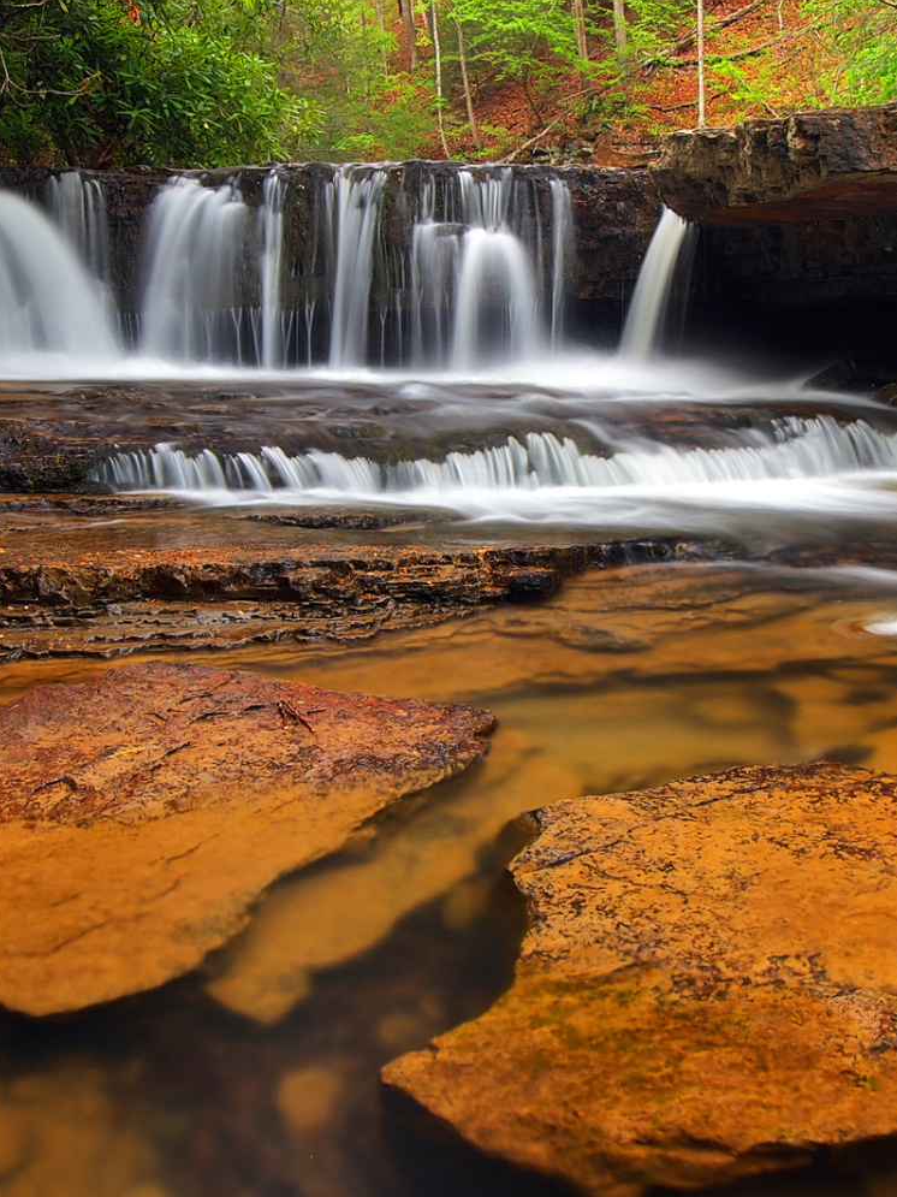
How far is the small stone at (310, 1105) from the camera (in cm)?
165.9
